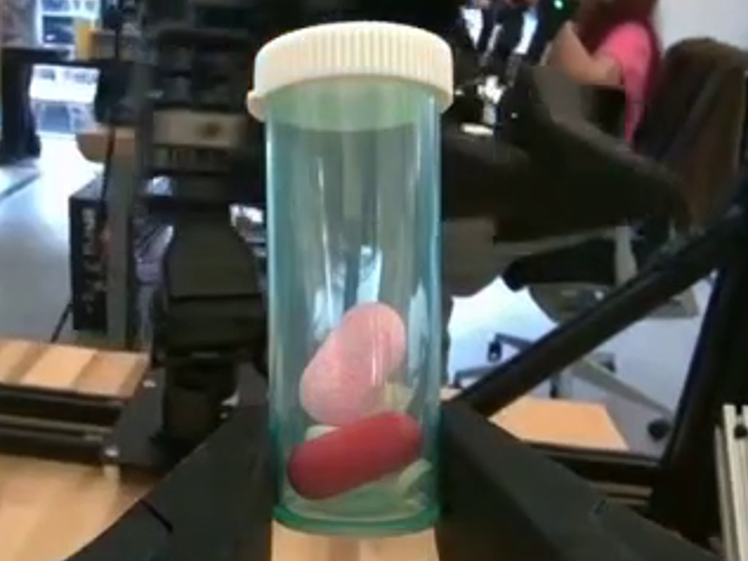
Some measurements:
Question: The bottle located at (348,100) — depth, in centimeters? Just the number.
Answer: 9.5

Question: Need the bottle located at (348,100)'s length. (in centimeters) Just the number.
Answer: 6.3

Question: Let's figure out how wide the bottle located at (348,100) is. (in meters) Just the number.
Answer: 0.022

